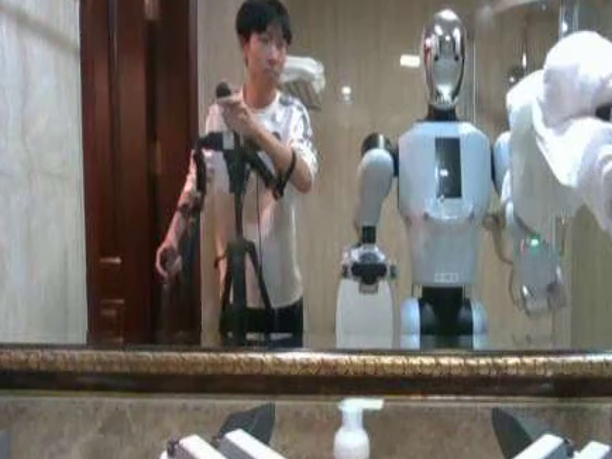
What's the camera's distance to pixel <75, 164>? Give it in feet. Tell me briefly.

The camera sees pixel <75, 164> at a depth of 4.3 feet.

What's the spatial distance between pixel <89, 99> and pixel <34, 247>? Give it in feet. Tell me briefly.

The direct distance between pixel <89, 99> and pixel <34, 247> works out to 1.2 feet.

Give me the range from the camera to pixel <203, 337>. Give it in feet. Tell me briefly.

The camera sees pixel <203, 337> at a depth of 6.7 feet.

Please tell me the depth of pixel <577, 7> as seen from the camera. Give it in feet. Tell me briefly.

From the viewpoint of this photo, pixel <577, 7> is 7.4 feet away.

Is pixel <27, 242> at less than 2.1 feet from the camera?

No.

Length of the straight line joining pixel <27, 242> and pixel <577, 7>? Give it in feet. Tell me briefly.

A string stretched from pixel <27, 242> to pixel <577, 7> would measure 8.2 feet.

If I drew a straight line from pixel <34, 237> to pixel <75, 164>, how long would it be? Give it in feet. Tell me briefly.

The 3D distance between pixel <34, 237> and pixel <75, 164> comes to 0.7 feet.

